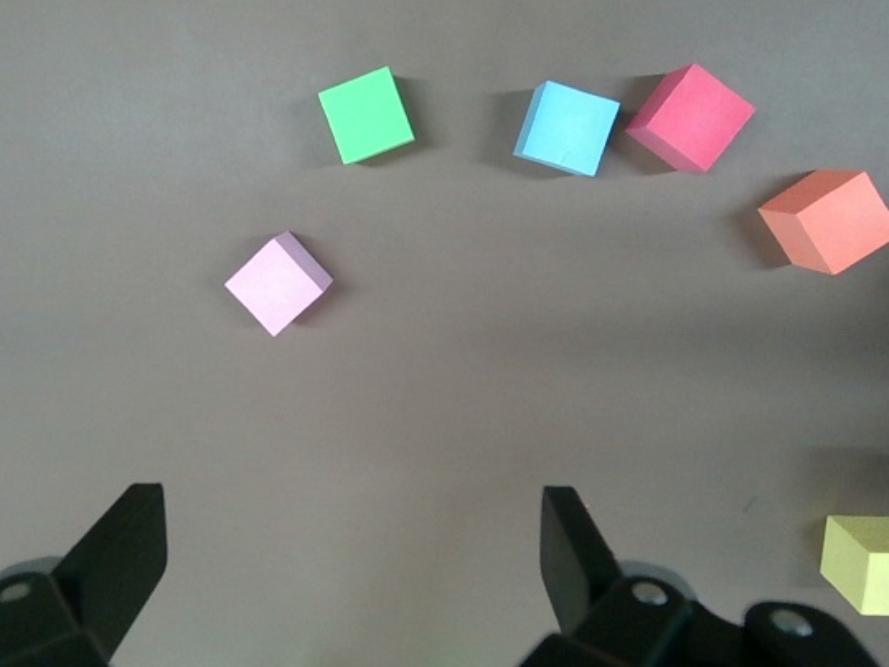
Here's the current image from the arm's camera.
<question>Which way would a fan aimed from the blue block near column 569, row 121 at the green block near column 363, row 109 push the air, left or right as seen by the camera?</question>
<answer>Left.</answer>
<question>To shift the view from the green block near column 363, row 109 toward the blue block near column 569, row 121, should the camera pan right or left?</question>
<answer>Right.</answer>
